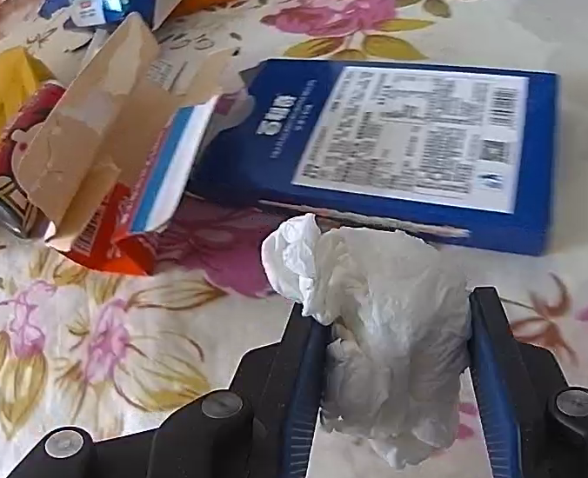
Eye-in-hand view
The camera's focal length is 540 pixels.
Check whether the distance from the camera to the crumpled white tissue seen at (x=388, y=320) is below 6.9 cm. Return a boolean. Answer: False
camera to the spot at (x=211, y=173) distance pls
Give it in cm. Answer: 25
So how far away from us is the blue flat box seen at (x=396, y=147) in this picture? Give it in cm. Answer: 22
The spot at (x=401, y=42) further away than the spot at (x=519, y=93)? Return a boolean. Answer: True
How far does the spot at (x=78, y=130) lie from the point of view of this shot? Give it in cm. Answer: 24
